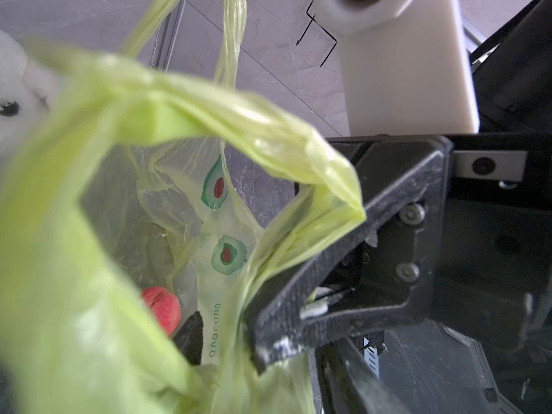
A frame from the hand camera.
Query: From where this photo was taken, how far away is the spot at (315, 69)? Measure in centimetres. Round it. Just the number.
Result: 59
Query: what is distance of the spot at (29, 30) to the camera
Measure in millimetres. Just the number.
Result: 346
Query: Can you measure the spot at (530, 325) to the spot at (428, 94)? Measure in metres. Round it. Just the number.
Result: 0.08
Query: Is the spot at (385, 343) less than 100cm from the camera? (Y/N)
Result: Y
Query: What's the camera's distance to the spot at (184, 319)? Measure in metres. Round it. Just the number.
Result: 0.32
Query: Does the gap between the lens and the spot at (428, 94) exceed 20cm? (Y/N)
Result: N
